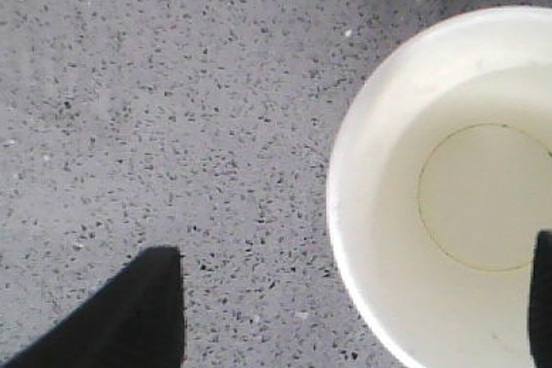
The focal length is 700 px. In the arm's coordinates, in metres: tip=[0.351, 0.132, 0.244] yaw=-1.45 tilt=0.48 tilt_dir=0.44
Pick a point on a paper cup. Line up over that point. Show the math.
Paper cup: at (433, 212)
Going straight down, the gripper lands at: (389, 240)
Error right in the image ≈ 0.009 m
Error up in the image ≈ 0.002 m
Image right, in the arm's axes = (cos(yaw), sin(yaw)) = (cos(-1.45), sin(-1.45)) = (0.121, -0.993)
Image up, in the arm's axes = (-sin(yaw), cos(yaw)) = (0.993, 0.121)
Move = error right × image right + error up × image up = 0.009 × (0.121, -0.993) + 0.002 × (0.993, 0.121) = (0.003, -0.009) m
New position = tip + move = (0.351, 0.132) + (0.003, -0.009) = (0.354, 0.123) m
Distance to move = √(0.003² + (-0.009)²) = 0.009 m
Already lined up (within 0.02 m)? 0.009 < 0.02, so yes
